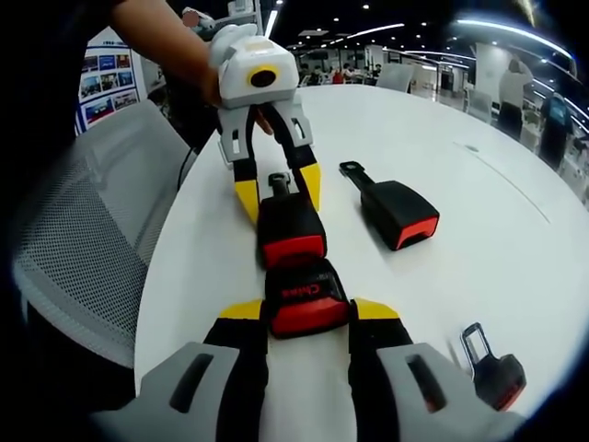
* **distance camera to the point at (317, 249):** 5.6 inches
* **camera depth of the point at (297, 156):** 7.7 inches
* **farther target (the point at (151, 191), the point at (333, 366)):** The point at (151, 191)
